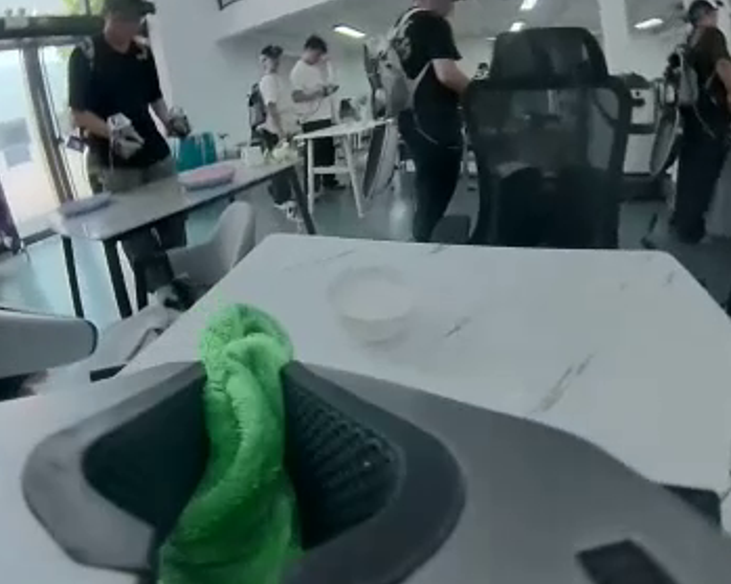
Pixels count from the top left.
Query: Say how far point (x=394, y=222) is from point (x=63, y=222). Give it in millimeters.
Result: 2414 millimeters.
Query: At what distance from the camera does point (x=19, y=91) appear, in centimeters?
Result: 157.0 centimeters.
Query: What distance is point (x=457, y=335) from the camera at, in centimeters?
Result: 36.6 centimeters.
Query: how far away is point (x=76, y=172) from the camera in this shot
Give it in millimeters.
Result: 2523 millimeters.
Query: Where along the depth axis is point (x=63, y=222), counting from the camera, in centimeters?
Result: 79.9 centimeters.
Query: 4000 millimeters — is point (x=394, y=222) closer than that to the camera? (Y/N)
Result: Y.
